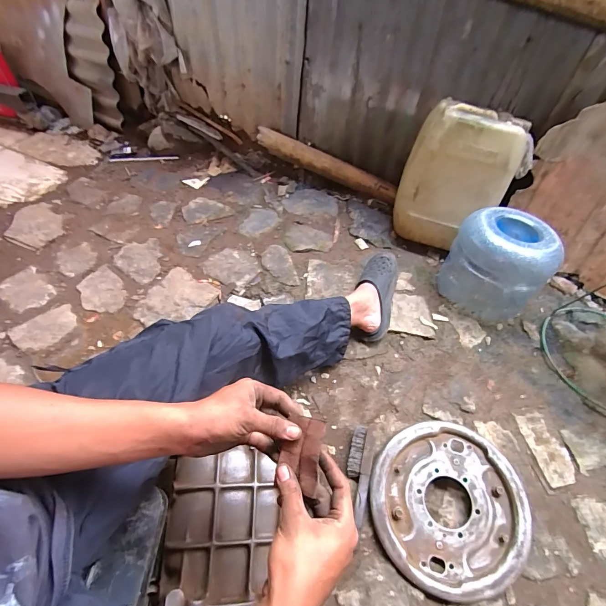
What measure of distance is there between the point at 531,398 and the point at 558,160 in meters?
0.681

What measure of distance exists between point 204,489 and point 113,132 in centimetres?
140.0

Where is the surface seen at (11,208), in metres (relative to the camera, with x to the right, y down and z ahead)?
(-0.923, -0.300, 1.109)

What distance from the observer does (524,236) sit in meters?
0.902

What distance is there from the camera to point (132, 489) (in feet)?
1.469

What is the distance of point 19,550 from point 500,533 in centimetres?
74.7

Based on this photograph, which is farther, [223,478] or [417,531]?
[417,531]

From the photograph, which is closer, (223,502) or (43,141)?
(223,502)

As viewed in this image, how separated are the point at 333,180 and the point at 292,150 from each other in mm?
181

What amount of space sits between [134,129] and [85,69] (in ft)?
0.798

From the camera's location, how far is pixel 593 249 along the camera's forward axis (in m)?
1.087

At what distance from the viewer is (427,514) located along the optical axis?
0.685 meters

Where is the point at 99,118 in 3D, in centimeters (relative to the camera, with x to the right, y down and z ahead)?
(-80.2, -72.5, 137.8)

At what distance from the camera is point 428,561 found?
64.6 centimetres

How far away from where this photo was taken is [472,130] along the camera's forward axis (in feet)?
3.000

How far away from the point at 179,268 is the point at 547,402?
40.89 inches

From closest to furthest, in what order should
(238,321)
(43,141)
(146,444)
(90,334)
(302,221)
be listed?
(146,444) → (238,321) → (90,334) → (302,221) → (43,141)

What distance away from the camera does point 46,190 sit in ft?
3.889

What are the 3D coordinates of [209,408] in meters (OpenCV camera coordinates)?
(-0.100, 0.113, 0.375)

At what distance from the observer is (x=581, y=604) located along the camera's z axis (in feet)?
2.076

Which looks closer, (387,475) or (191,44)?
(387,475)

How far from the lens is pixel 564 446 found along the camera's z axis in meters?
0.801

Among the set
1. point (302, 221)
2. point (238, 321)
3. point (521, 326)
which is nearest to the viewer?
point (238, 321)
